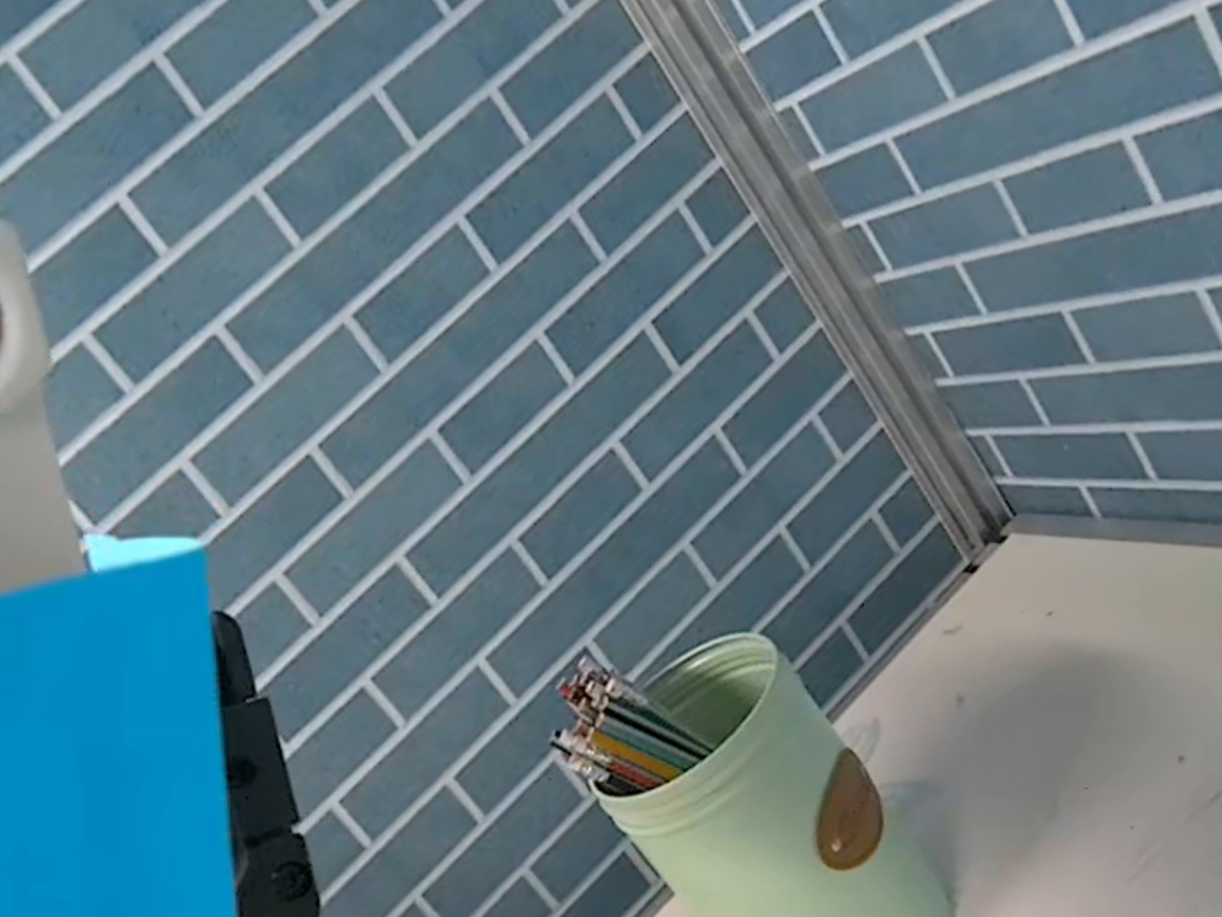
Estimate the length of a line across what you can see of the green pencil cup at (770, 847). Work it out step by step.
Physical span ≈ 9.7 cm
Edge pixels: (694, 911), (865, 769)
Span in the image = sqrt((865 - 694)^2 + (911 - 769)^2) = 222 px
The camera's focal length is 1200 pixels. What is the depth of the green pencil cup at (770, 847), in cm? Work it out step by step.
Depth = focal length * physical span / span in the image = 1200 * 9.7 / 222 = 52.4 cm
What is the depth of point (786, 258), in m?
0.80
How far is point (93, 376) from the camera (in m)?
0.66
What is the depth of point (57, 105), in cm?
64.0
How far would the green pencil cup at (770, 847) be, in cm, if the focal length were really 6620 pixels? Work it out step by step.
Depth = focal length * physical span / span in the image = 6620 * 9.7 / 222 = 289.3 cm
